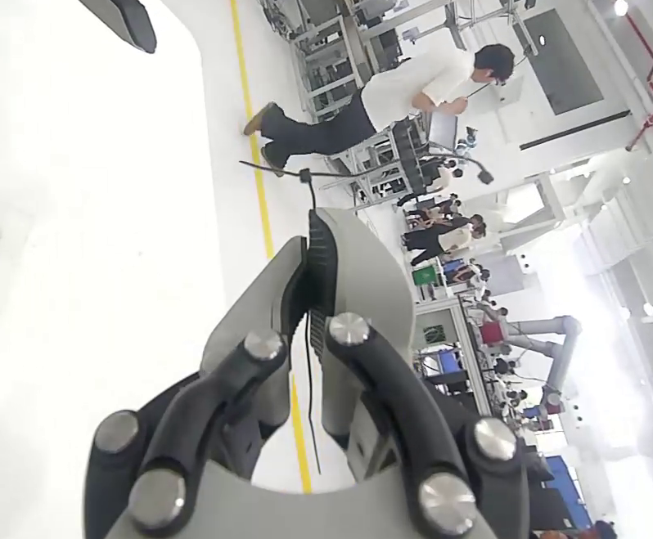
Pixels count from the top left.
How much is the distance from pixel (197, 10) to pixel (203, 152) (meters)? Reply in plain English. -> The distance of pixel (197, 10) from pixel (203, 152) is about 2.24 m.
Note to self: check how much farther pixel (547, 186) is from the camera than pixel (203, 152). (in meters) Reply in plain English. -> Along the optical axis, pixel (547, 186) lies beyond pixel (203, 152) by 5.41 m.
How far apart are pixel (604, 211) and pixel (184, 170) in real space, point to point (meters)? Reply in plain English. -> Pixel (604, 211) and pixel (184, 170) sit about 7.04 m from each other.
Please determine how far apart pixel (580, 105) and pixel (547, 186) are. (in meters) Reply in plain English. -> The distance of pixel (580, 105) from pixel (547, 186) is about 1.25 m.
